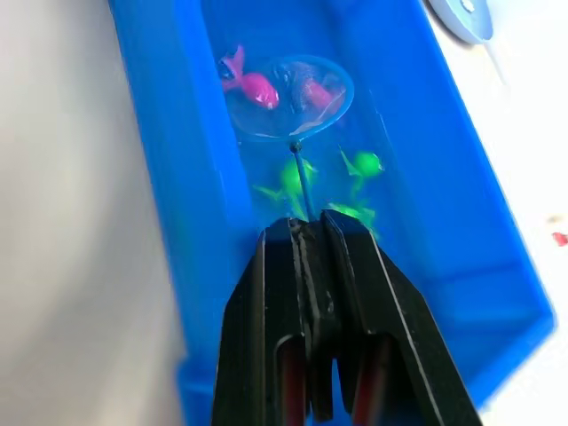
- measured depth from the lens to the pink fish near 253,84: 8in
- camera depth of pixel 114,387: 5in
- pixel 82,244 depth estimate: 5in
